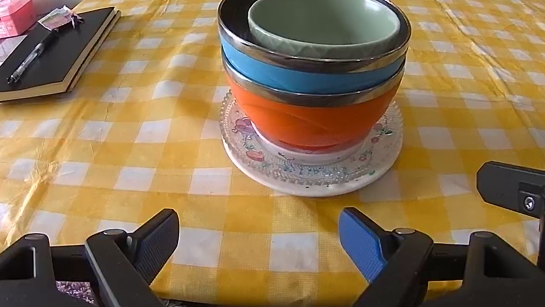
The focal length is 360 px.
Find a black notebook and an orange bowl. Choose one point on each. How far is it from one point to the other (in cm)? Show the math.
Black notebook: at (56, 71), depth ≈ 35.4 cm
Orange bowl: at (306, 127), depth ≈ 21.0 cm
Difference in the image plane ≈ 26.0 cm
Depth difference = 35.4 - 21.0 = 14.4 cm
Straight-line distance = √(difference in the image plane² + depth difference²) = √(26.0² + 14.4²) = 29.7 cm
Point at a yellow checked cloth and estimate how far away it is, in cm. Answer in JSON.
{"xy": [505, 71], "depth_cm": 35.0}
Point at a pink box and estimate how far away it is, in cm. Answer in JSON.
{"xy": [10, 16], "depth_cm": 142.0}
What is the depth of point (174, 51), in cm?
40.2
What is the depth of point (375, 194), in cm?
24.2
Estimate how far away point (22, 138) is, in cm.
30.9
